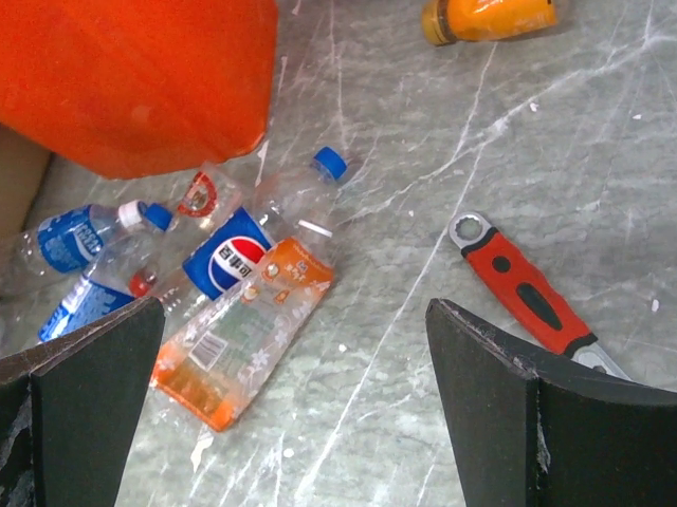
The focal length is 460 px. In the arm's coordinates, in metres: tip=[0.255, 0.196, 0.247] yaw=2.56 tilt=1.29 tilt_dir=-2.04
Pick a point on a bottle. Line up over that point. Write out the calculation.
Bottle: at (218, 358)
Going straight down, the gripper lands at: (426, 387)
Error right in the image ~ -0.159 m
Error up in the image ~ 0.026 m
Image right, in the arm's axes = (cos(yaw), sin(yaw)) = (cos(2.56), sin(2.56)) = (-0.836, 0.549)
Image up, in the arm's axes = (-sin(yaw), cos(yaw)) = (-0.549, -0.836)
Move = error right * image right + error up * image up = -0.159 * (-0.836, 0.549) + 0.026 * (-0.549, -0.836) = (0.119, -0.109) m
Goal = tip + move = (0.255, 0.196) + (0.119, -0.109) = (0.374, 0.087) m
Distance to move = sqrt(0.119**2 + (-0.109)**2) = 0.161 m
Lined up to begin with (within 0.02 m)? 0.161 >= 0.02, so no
